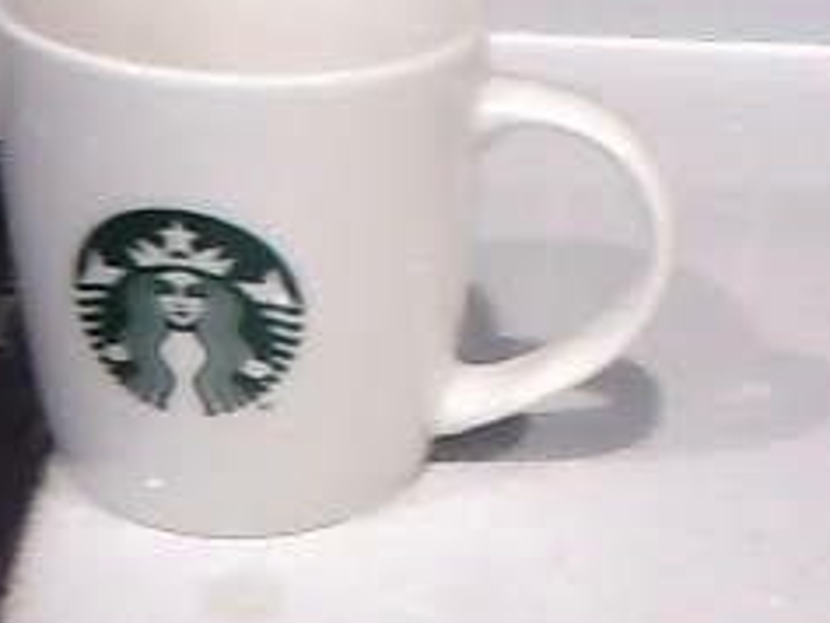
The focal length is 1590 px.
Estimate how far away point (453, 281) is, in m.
0.291
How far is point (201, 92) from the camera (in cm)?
24.5
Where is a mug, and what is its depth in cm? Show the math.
Position in the image: (243, 218)
Edge pixels: (16, 259), (653, 163)
Size in the image = √((653 − 16)² + (259 − 163)²) = 644 px
True size ≈ 11.3 cm
Distance = focal length × true size / size in the image = 1590 × 11.3 / 644 = 27.9 cm
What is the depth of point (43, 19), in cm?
27.9
